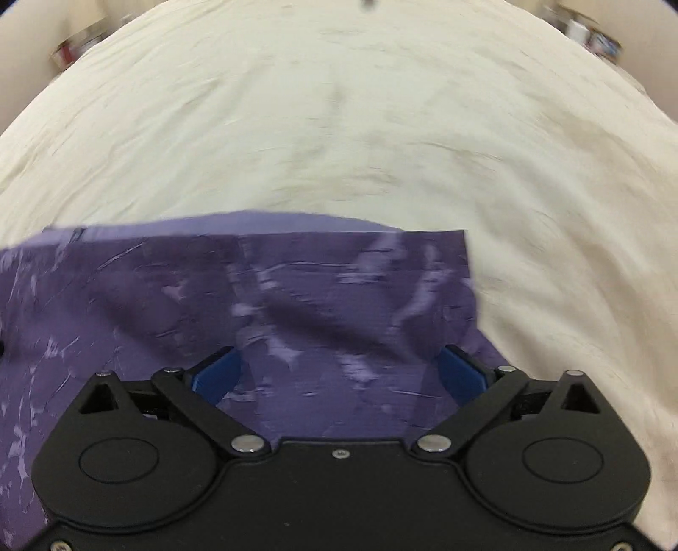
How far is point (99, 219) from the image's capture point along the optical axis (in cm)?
19.9

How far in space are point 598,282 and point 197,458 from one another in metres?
0.206

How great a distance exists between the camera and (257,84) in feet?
0.985

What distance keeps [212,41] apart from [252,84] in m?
0.301

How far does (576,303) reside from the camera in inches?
5.53

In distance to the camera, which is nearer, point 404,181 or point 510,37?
point 404,181

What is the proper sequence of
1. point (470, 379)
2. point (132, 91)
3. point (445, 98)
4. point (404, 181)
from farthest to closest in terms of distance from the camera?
point (132, 91), point (445, 98), point (404, 181), point (470, 379)

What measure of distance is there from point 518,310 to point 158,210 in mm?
244

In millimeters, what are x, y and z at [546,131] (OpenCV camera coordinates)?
(186, -134, 217)

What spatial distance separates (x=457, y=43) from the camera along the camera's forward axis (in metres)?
0.357

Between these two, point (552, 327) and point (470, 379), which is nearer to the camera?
point (470, 379)

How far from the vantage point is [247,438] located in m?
0.059

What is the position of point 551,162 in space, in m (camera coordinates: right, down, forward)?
(0.165, -0.092, 0.195)

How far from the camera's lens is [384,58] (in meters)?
0.322

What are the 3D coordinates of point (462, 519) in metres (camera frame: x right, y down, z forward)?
(0.019, 0.038, 0.036)

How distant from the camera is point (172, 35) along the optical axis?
510 mm

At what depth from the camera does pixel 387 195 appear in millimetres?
195

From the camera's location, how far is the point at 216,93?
29.7 cm

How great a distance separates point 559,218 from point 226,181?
0.232 metres

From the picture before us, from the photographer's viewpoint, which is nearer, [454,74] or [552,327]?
[552,327]

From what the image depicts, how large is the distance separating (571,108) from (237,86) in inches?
14.98

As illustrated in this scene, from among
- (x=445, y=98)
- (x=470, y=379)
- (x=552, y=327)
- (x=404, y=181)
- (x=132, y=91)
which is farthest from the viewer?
(x=132, y=91)

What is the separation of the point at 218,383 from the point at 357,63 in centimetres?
37.2
